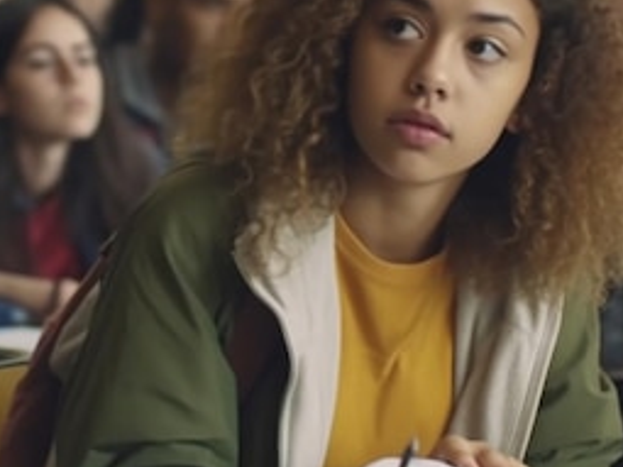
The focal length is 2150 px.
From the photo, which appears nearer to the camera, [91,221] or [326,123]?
[326,123]

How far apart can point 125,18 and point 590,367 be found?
370cm

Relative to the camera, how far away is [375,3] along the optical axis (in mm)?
2210

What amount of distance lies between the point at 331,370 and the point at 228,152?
0.84ft

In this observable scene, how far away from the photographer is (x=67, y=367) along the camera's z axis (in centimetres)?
216

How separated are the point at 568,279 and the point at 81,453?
566 mm

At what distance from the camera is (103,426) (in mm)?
2036

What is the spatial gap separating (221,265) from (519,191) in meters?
0.36

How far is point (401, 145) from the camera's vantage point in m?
2.16

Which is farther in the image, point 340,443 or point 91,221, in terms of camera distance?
point 91,221

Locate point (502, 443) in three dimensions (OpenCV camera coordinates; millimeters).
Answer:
(198, 218, 2247)

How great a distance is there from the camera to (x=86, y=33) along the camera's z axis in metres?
4.22

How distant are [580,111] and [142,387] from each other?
59 cm

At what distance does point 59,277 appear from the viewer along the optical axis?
402 centimetres

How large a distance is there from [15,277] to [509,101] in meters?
1.87

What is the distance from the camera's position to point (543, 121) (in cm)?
232

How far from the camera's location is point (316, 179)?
7.21 feet

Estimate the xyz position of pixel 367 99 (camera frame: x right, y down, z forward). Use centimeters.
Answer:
(6, -14, 218)

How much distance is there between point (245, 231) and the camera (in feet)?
7.00

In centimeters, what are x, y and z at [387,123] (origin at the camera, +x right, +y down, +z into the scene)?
(8, -11, 217)
